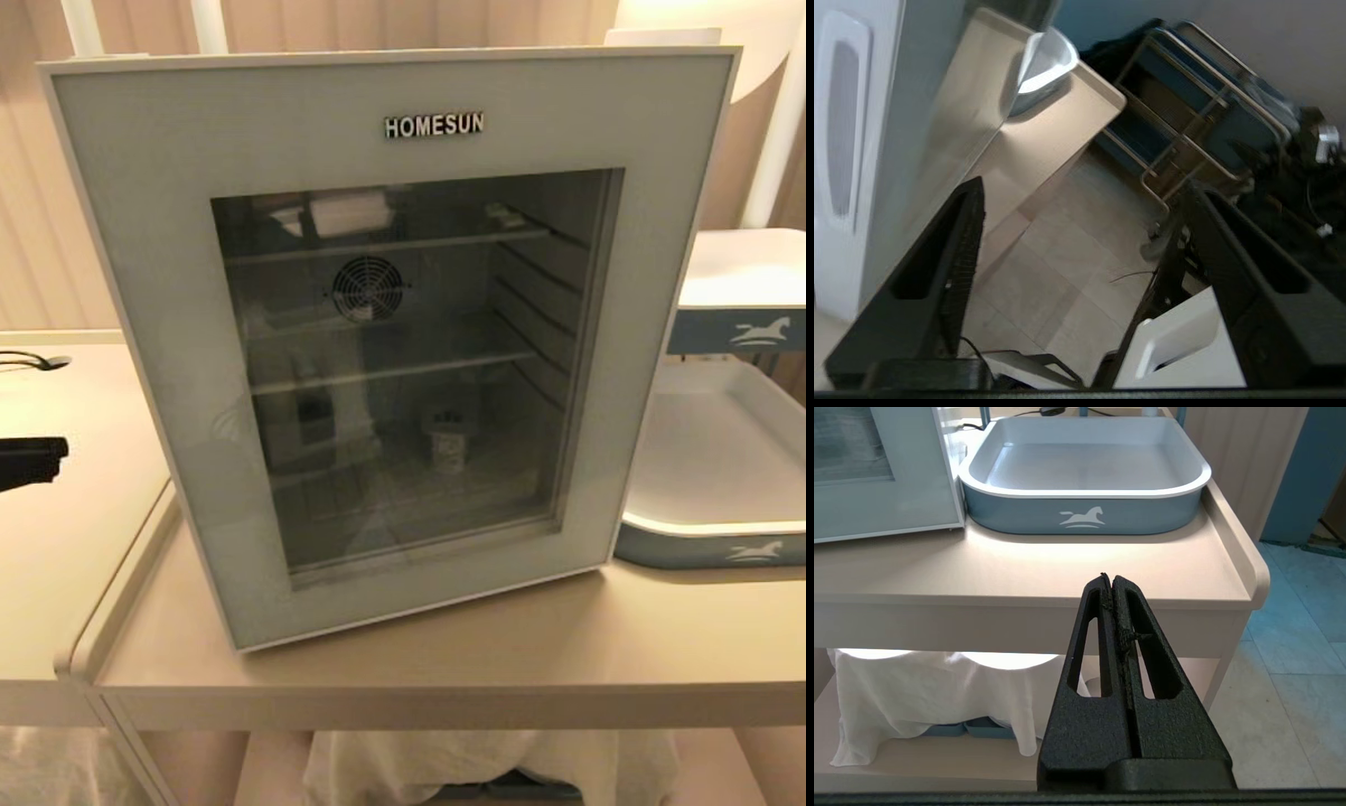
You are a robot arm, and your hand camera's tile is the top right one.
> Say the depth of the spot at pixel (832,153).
Approximately 0.6 ft.
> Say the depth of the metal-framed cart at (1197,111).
Approximately 6.3 ft.
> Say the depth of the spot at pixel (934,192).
Approximately 1.2 ft.
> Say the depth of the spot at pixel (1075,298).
Approximately 5.6 ft.
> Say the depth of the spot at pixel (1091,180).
Approximately 7.4 ft.
